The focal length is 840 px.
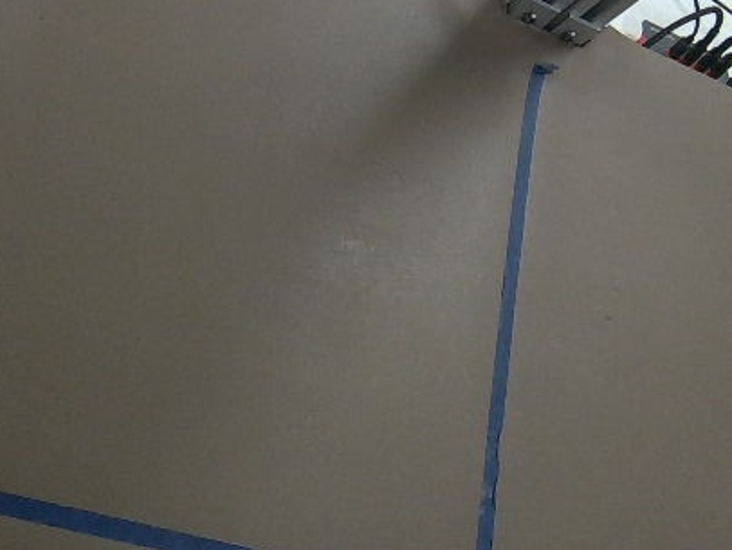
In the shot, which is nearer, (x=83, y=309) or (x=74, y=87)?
(x=83, y=309)

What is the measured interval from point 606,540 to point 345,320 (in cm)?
20.1

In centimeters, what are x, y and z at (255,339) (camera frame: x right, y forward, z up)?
(-5.8, 43.9, -3.4)

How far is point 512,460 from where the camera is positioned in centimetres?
48.9

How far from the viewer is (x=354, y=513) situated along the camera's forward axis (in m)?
0.439

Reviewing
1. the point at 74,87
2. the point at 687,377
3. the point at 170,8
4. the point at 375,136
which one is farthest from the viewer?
the point at 687,377

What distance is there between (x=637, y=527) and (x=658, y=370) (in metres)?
0.100

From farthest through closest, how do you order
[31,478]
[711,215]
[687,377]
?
[711,215] > [687,377] > [31,478]

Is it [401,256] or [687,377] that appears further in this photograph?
[687,377]

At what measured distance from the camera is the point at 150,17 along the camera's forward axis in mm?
459

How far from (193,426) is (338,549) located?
3.83 inches

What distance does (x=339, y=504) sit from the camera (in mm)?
437

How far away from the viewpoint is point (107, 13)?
1.470ft

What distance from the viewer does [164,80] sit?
453mm

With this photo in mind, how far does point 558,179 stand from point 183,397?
11.26 inches

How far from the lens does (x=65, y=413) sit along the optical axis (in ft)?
1.274

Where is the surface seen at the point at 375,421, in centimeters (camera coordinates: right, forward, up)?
(0.5, 45.7, -7.9)

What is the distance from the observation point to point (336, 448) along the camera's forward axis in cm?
44.4

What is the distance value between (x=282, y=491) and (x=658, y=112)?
0.385 m

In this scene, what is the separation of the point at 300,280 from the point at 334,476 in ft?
0.347

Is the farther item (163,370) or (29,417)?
(163,370)

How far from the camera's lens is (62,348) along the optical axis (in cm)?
39.5

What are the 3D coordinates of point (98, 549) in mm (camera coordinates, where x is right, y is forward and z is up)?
(-123, 380, -126)
